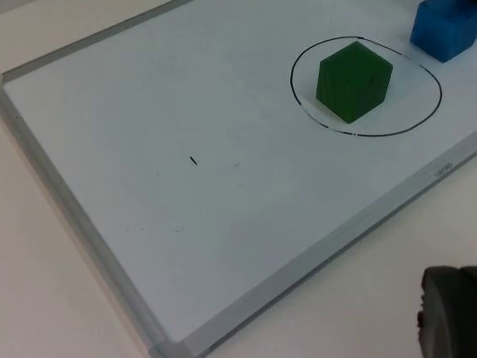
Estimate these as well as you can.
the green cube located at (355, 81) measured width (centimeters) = 7.3
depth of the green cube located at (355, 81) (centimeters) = 49.7
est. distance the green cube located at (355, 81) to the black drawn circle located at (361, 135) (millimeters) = 54
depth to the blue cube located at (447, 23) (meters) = 0.556
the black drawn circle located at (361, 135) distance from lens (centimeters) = 51.7
